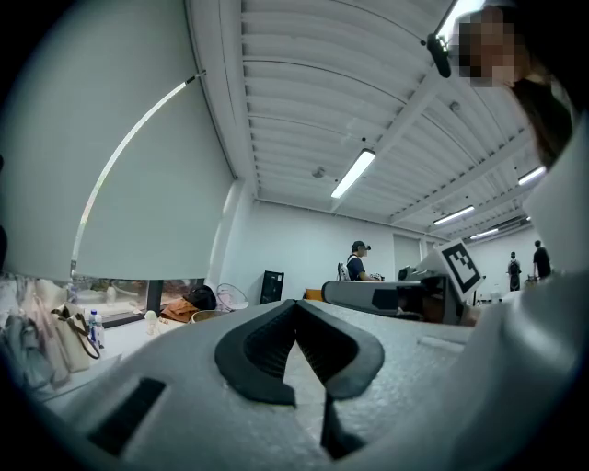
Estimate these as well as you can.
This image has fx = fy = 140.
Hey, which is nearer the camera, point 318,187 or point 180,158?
Point 180,158.
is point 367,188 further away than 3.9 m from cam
No.
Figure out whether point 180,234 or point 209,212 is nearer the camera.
Looks like point 180,234.
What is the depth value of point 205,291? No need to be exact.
1.6 m from the camera.
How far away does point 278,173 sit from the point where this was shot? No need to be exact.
Around 2.8 m.
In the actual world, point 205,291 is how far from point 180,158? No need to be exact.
Estimated: 1.6 m.
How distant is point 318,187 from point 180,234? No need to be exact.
About 2.7 m, straight-line.
